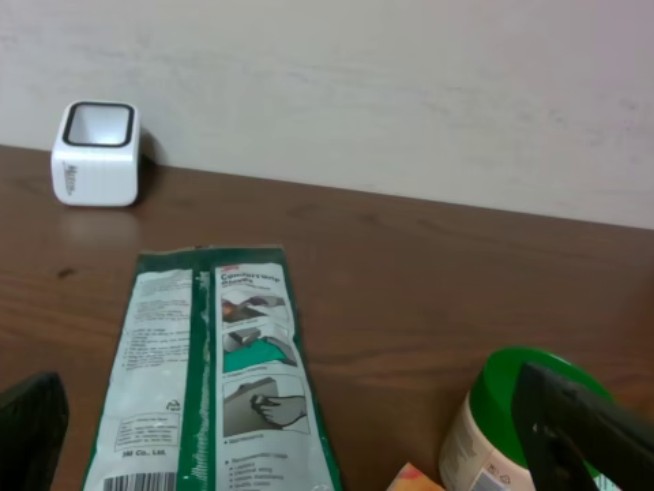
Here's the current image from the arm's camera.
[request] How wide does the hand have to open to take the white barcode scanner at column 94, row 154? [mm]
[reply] I'd put it at 89 mm.
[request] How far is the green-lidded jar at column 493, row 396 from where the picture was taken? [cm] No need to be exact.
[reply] I'd estimate 22 cm.
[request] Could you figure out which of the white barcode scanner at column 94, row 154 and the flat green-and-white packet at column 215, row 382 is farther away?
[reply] It's the white barcode scanner.
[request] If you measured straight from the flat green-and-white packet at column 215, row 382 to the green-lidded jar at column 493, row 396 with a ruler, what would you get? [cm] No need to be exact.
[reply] Close to 16 cm.
